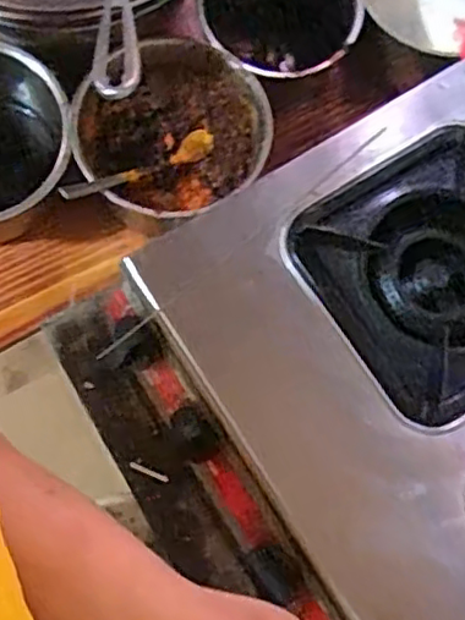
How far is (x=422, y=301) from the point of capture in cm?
54.1

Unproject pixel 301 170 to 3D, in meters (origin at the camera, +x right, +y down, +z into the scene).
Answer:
(0.050, -0.104, 0.545)

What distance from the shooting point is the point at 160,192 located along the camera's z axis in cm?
64.2

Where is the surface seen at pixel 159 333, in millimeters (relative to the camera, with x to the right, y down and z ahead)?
(-52, 15, 516)

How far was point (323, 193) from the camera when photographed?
54.4 centimetres

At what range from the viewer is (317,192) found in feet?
1.783

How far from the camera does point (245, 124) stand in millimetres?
620

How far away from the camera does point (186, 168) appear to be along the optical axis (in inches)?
25.58

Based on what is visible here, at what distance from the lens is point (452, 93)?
56.5cm

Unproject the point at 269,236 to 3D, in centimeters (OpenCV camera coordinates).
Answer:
(2.6, -5.4, 53.2)

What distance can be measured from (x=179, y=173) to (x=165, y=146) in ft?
0.092

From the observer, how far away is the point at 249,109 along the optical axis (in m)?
0.612

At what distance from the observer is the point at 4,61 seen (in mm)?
581

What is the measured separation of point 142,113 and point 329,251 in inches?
8.30
